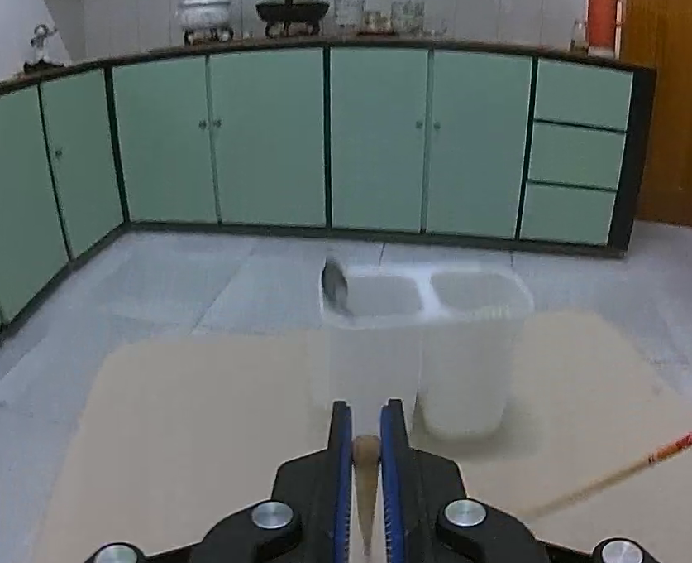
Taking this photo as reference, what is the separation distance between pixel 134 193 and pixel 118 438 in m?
1.908

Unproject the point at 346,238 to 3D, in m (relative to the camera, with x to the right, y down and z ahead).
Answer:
(0.000, -0.168, 2.008)

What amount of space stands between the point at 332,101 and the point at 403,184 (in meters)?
0.404

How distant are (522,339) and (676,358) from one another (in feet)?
3.609

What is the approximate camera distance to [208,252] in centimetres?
193.7

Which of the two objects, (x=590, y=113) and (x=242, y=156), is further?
(x=242, y=156)

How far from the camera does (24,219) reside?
4.749 feet

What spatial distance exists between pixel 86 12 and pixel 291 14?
1.313 metres

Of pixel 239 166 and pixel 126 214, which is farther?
pixel 126 214

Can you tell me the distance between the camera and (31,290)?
4.942 feet

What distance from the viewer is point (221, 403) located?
17.05 inches

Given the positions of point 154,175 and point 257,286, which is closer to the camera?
point 257,286

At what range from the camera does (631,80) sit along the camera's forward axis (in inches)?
58.86

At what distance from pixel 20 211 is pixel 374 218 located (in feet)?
4.268

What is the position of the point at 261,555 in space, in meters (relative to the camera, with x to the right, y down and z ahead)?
(-0.013, 0.042, 0.069)

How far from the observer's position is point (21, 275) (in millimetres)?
1447

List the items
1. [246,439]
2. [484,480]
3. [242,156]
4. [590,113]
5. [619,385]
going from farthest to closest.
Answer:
[242,156] > [590,113] > [619,385] > [246,439] > [484,480]

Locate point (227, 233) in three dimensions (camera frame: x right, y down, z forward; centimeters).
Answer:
(-49.9, -20.3, 209.6)

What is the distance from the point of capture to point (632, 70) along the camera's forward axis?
58.20 inches

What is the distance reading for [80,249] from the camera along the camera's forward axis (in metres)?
1.802

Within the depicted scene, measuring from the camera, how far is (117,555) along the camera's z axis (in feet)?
0.203

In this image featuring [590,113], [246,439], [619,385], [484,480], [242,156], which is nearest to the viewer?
[484,480]

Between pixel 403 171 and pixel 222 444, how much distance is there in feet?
5.148
